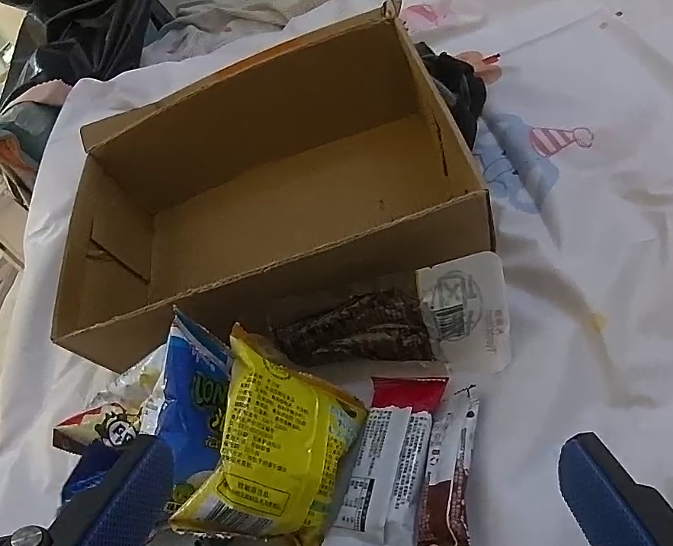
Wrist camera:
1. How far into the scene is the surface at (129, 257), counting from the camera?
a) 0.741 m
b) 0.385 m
b)
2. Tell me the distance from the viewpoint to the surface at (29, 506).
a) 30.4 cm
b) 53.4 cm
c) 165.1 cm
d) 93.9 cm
a)
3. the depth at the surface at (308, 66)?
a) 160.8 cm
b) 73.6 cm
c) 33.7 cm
c)
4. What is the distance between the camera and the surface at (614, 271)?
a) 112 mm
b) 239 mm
b)
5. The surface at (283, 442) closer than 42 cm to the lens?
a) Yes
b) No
a)
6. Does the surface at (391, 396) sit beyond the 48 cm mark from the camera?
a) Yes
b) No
b)
